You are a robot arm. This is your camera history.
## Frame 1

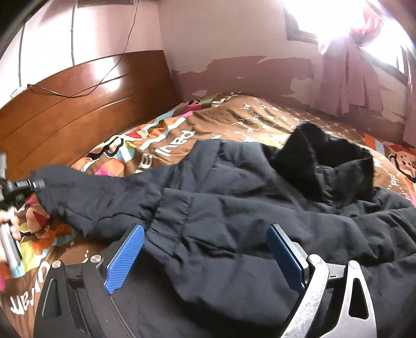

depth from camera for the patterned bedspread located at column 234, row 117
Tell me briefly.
Approximately 0.582 m.
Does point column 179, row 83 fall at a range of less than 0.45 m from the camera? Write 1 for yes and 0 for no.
0
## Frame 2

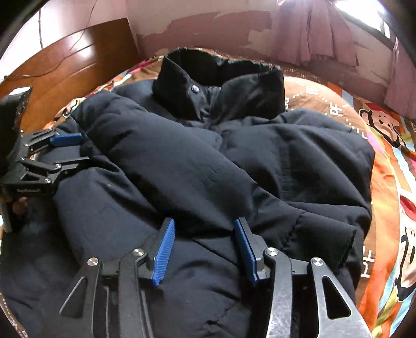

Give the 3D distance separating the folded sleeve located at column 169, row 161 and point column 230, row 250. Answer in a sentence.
My estimate is 0.082 m.
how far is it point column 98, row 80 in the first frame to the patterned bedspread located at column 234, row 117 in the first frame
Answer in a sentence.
They're about 0.711 m apart.
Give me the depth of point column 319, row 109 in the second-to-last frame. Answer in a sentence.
I'd estimate 0.639 m.
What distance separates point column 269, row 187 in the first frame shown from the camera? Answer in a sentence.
The depth is 0.232 m.
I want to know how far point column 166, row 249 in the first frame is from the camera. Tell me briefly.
Roughly 0.166 m.
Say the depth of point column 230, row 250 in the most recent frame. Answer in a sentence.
It's roughly 0.103 m from the lens.
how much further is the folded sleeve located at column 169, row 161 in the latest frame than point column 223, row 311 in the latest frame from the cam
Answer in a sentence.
It's 0.050 m farther away.
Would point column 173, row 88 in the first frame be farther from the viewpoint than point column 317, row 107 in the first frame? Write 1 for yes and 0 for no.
1
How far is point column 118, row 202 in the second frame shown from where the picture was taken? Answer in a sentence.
The depth is 0.118 m.
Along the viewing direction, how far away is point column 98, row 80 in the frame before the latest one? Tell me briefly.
About 0.556 m.
